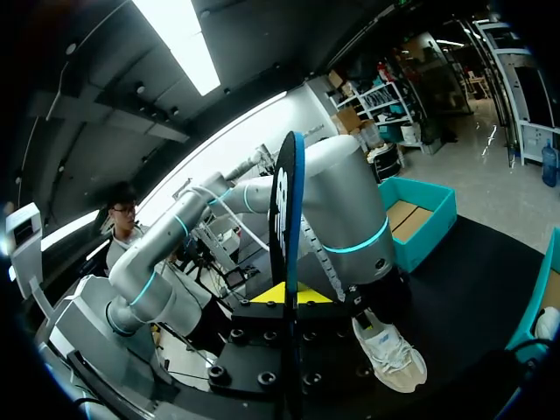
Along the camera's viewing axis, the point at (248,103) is 4.05 m out.
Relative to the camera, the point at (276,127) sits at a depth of 4.35 m.
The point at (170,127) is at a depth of 2.81 m.
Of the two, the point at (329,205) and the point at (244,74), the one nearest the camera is the point at (329,205).
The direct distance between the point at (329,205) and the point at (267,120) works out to 4.82 m.
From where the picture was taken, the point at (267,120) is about 4.28 m away.
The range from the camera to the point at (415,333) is 0.32 m.
